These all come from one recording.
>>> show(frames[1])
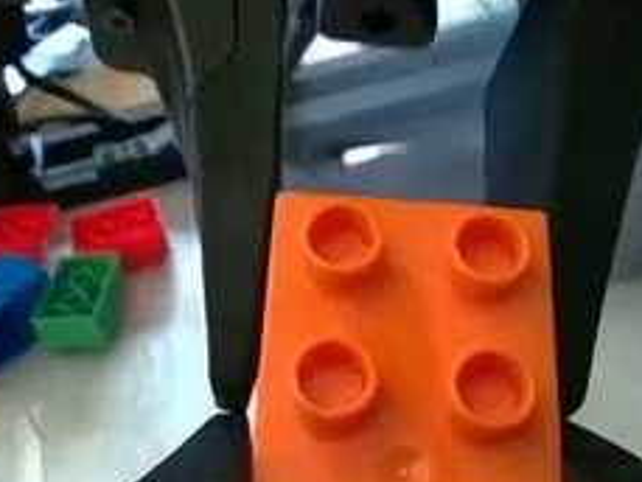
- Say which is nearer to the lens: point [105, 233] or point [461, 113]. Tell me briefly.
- Going with point [105, 233].
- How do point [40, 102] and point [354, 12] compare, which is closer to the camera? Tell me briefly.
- I'd say point [354, 12].
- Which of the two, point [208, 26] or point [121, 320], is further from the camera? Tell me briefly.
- It would be point [121, 320].
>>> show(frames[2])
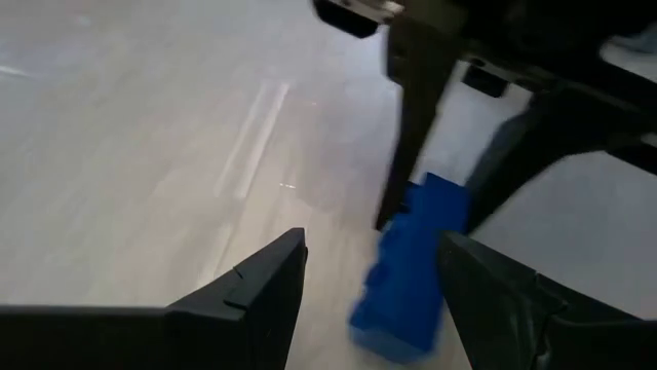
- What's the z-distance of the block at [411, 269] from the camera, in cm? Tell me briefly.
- Estimated at 10.9 cm.
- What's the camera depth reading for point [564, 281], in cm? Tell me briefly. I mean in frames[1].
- 11.9 cm, roughly.
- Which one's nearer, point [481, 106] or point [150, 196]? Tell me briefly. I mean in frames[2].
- That would be point [150, 196].
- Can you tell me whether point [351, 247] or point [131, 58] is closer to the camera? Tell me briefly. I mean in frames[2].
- Closer: point [351, 247]
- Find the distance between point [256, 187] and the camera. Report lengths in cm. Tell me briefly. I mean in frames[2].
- About 15.7 cm from the camera.
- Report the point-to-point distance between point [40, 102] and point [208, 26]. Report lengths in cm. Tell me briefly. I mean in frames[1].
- Straight line: 49.9 cm.
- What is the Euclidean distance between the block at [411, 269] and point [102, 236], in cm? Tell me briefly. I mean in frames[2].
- About 12.4 cm.
